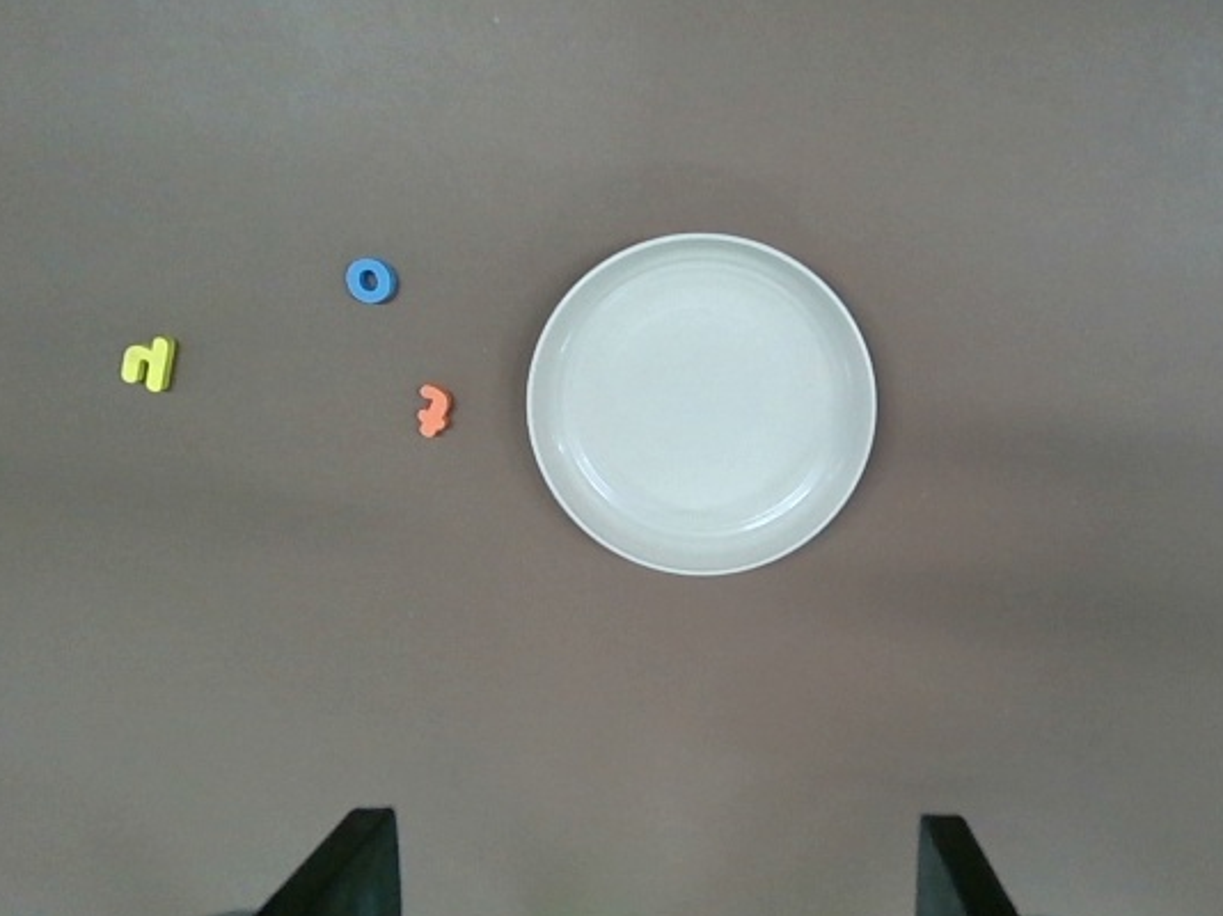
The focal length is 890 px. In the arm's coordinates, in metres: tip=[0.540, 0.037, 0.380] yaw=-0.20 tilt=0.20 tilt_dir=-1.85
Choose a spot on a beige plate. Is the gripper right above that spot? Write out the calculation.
Beige plate: at (704, 406)
Going straight down, the gripper lands at: (709, 414)
Offset right in the image ≈ -0.003 m
Offset up in the image ≈ 0.005 m
Image right, in the arm's axes = (cos(yaw), sin(yaw)) = (cos(-0.20), sin(-0.20)) = (0.980, -0.199)
Image up, in the arm's axes = (-sin(yaw), cos(yaw)) = (0.199, 0.980)
Move = offset right × image right + offset up × image up = -0.003 × (0.980, -0.199) + 0.005 × (0.199, 0.980) = (-0.002, 0.005) m
Goal = tip + move = (0.540, 0.037) + (-0.002, 0.005) = (0.538, 0.042) m
Length of the move = √((-0.002)² + 0.005²) = 0.005 m
Lined up (within 0.02 m)? 0.005 < 0.02, so yes
